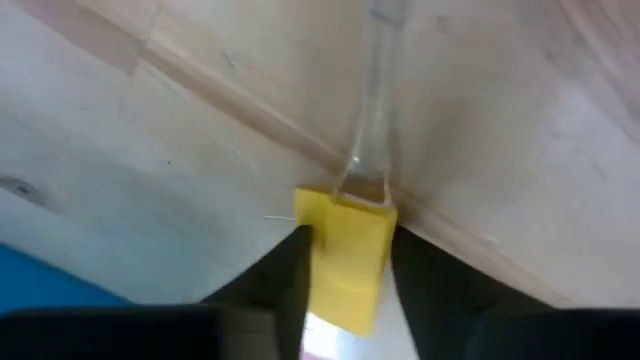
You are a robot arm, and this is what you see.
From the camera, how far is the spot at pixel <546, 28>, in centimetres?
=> 6.9 cm.
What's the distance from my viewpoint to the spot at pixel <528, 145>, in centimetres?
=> 8.4 cm.
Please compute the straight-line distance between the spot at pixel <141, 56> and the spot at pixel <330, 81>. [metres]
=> 0.050 m.
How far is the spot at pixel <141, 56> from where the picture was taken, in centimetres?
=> 8.4 cm.
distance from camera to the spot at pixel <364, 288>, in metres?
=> 0.112 m.
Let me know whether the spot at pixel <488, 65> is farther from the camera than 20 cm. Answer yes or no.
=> No.
